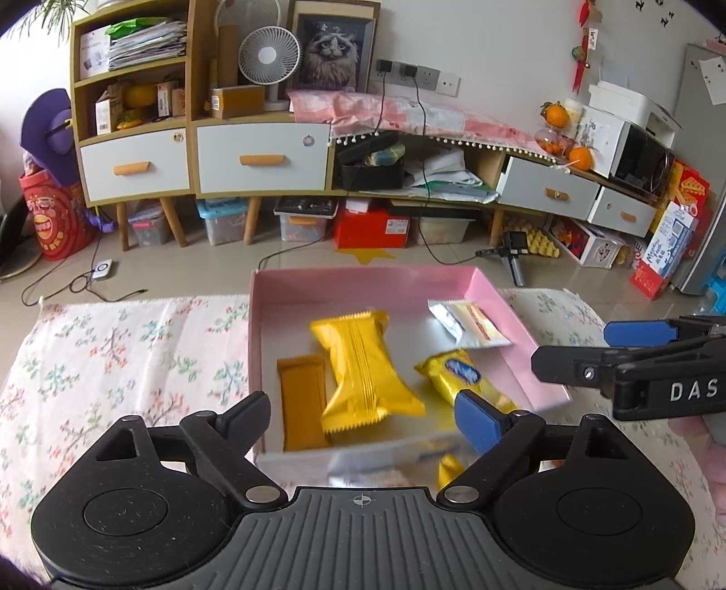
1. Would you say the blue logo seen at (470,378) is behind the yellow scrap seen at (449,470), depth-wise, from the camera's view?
Yes.
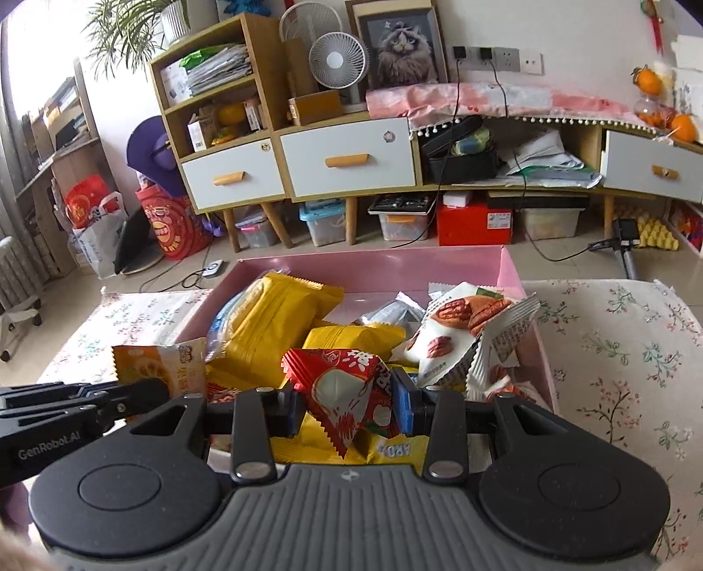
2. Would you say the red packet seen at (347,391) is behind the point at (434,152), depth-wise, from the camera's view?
No.
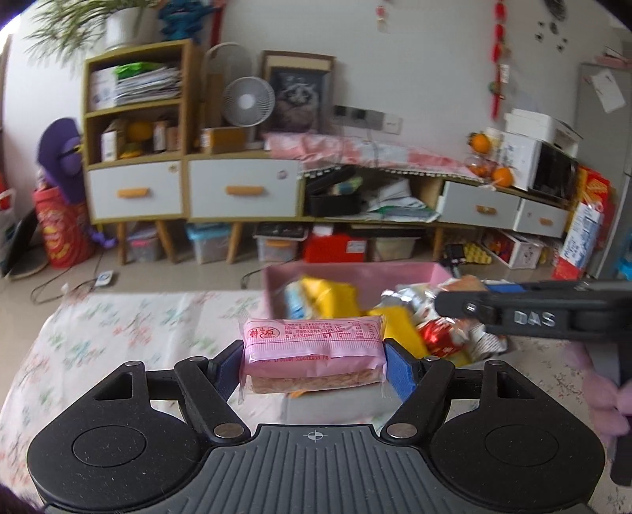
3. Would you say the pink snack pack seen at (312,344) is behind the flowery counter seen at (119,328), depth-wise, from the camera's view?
No.
